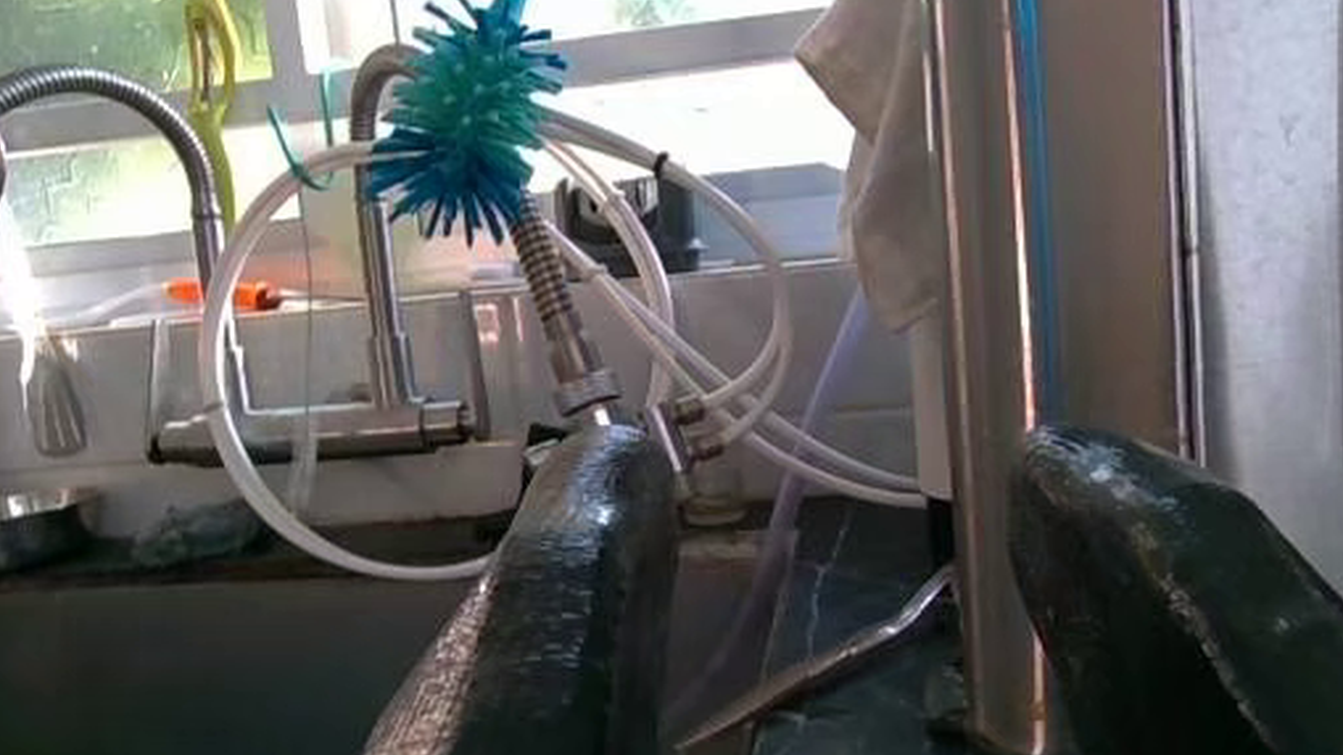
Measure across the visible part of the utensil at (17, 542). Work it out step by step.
Actual size ≈ 4.5 cm
Opposite edges: (8, 494), (23, 569)
Size in the image = √((23 − 8)² + (569 − 494)²) = 76 px
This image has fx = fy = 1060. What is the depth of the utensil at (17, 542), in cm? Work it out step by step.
Depth = focal length × actual size ÷ size in the image = 1060 × 4.5 ÷ 76 = 62.8 cm
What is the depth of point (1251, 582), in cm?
6.7
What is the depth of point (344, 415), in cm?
55.2
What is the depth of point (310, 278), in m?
0.61
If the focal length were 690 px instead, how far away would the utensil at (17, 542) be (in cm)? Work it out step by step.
Depth = focal length × actual size ÷ size in the image = 690 × 4.5 ÷ 76 = 40.9 cm
